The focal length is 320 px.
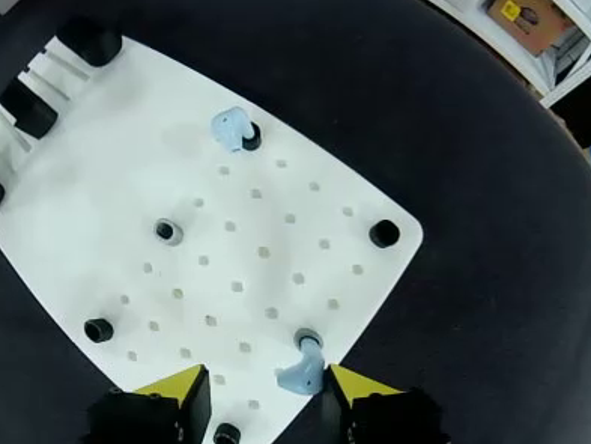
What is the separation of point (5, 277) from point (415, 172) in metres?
0.253

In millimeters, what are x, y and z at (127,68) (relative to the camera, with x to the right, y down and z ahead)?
(-102, -99, 162)

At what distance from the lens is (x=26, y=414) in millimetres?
116

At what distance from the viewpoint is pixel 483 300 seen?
0.152 metres

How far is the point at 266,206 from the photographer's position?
0.149 m

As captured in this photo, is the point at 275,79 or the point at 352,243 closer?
the point at 352,243

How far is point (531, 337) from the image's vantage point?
5.89 inches

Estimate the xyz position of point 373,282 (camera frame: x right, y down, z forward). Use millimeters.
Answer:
(37, 28, 145)

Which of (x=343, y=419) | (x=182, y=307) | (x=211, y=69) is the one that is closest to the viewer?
(x=343, y=419)

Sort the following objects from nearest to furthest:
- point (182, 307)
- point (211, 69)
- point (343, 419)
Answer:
1. point (343, 419)
2. point (182, 307)
3. point (211, 69)

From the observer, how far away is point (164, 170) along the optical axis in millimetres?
149

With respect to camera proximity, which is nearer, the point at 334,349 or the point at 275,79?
the point at 334,349

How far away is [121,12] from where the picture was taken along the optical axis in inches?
7.19

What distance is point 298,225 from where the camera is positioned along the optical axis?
14.8cm

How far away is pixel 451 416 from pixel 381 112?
0.579ft

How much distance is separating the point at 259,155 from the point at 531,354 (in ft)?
0.665

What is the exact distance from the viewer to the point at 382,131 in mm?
168

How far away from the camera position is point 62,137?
0.150 metres

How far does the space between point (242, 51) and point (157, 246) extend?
4.98 inches

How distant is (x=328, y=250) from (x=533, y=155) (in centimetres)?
17.0

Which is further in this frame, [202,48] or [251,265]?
[202,48]

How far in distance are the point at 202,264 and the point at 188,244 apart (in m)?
0.011

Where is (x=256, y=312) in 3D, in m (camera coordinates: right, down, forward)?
(-0.017, 0.040, 0.138)
